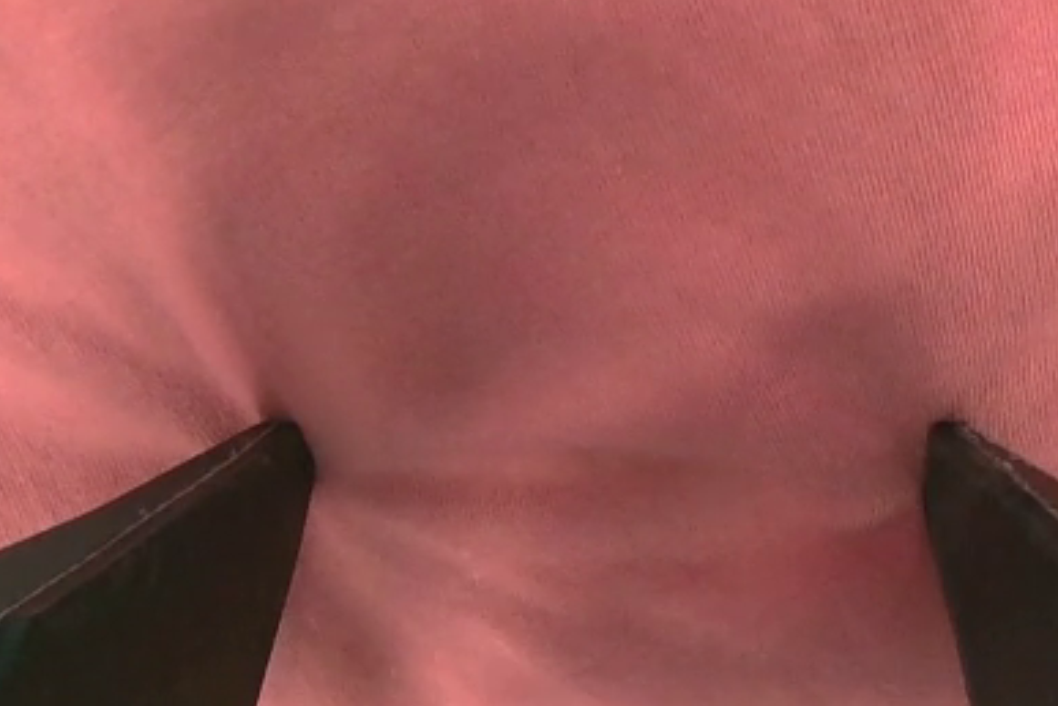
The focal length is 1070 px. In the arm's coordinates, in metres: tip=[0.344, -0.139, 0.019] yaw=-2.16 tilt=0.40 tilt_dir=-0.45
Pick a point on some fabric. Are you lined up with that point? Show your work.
Fabric: at (619, 64)
Going straight down, the gripper lands at: (612, 442)
Gap right in the image ≈ 0.002 m
Gap up in the image ≈ 0.053 m
Image right, in the arm's axes = (cos(yaw), sin(yaw)) = (cos(-2.16), sin(-2.16)) = (-0.556, -0.831)
Image up, in the arm's axes = (-sin(yaw), cos(yaw)) = (0.831, -0.556)
Move = gap right × image right + gap up × image up = 0.002 × (-0.556, -0.831) + 0.053 × (0.831, -0.556) = (0.043, -0.031) m
Goal = tip + move = (0.344, -0.139) + (0.043, -0.031) = (0.387, -0.170) m
Length of the move = √(0.043² + (-0.031)²) = 0.053 m
Lined up (within 0.02 m)? 0.053 ≥ 0.02, so no
